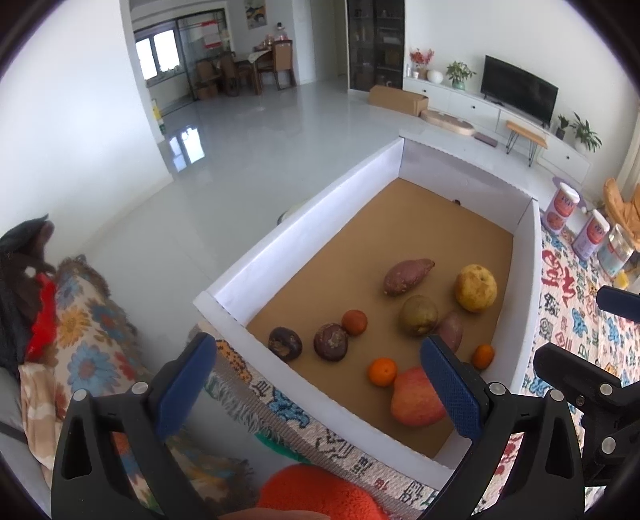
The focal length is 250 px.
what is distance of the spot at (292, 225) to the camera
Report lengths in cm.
28.0 centimetres

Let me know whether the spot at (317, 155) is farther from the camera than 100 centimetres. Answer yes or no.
yes

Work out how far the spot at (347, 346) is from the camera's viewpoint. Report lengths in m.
0.275 metres

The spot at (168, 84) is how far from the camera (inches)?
121.0 inches

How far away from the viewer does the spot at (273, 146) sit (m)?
1.809 metres

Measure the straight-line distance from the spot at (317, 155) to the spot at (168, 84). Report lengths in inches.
160.0 inches

